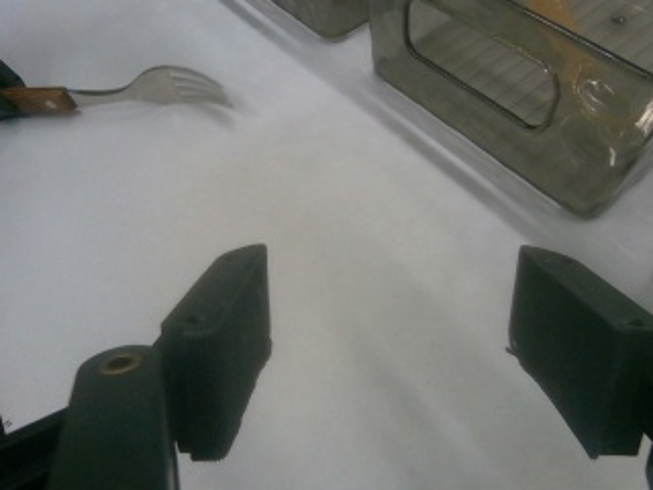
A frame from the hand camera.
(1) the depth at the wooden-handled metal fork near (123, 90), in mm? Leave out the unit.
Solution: 276
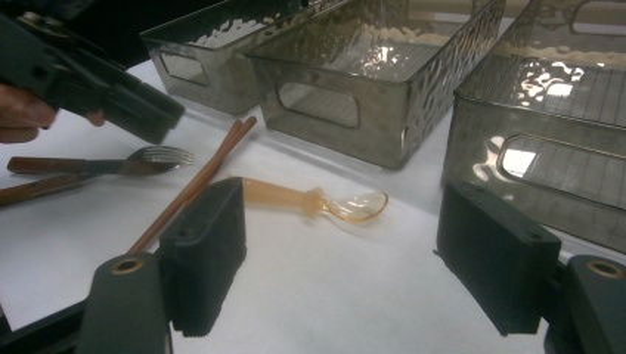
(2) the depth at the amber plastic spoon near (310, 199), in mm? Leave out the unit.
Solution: 239
